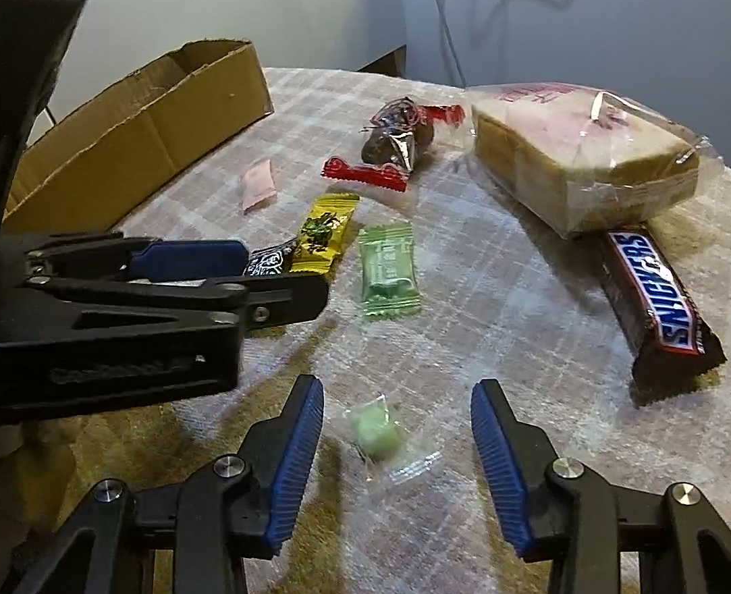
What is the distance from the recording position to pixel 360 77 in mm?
322

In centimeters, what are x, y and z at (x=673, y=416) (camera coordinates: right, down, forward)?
(10.9, 4.4, 11.4)

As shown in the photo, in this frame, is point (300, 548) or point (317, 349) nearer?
point (300, 548)

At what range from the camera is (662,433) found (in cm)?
11.2

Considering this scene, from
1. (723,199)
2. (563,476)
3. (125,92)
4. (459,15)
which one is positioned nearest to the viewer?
(563,476)

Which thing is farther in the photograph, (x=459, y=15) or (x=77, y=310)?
(x=459, y=15)

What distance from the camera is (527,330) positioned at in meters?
0.151

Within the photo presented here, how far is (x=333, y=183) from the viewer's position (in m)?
0.232

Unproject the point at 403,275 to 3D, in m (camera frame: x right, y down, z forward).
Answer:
(0.016, -0.009, 0.174)

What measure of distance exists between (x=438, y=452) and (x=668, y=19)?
63.2cm

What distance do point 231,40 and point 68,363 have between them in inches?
12.84

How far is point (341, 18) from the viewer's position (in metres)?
0.572

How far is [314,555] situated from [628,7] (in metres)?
0.685

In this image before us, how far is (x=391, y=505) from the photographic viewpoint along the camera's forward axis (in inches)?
4.78

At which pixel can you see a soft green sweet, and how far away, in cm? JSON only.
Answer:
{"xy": [374, 428], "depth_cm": 12.9}

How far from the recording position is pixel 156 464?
14.3cm

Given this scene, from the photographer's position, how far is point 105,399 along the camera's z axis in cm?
7.9

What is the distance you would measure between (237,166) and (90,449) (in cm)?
20.1
